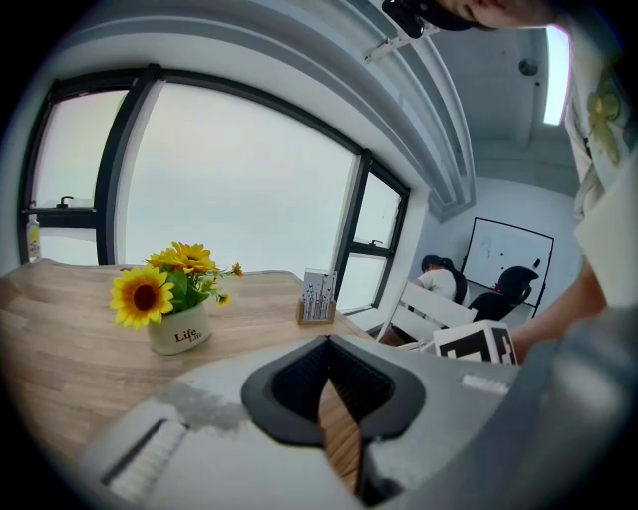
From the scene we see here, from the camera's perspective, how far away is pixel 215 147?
0.629 metres

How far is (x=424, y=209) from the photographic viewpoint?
144.1cm

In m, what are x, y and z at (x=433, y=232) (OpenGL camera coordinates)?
(1.556, 0.334, -1.807)

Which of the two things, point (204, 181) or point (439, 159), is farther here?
point (439, 159)

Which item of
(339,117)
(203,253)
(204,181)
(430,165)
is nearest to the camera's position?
(203,253)

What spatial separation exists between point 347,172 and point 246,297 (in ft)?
3.878

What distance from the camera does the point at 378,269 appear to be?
1697mm

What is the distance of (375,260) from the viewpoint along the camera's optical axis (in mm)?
1611

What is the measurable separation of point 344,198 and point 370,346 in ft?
4.062

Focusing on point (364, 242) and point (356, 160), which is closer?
point (356, 160)

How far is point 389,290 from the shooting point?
67.09 inches

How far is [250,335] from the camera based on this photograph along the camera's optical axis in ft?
0.927

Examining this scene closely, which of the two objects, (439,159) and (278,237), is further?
(439,159)

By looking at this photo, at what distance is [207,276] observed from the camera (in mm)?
253

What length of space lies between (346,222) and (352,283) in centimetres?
63.5

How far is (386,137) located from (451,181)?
1.162 meters

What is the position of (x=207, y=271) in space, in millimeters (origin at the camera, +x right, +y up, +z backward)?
(-211, -28, -240)

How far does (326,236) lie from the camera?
3.889 feet

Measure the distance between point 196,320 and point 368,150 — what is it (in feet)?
4.844

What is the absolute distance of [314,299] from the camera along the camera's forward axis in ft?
1.254

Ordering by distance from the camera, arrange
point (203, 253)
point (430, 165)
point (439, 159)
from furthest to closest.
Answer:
1. point (430, 165)
2. point (439, 159)
3. point (203, 253)

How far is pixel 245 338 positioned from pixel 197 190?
832 millimetres

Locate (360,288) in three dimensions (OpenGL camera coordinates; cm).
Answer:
(42.4, -35.0, -159.4)
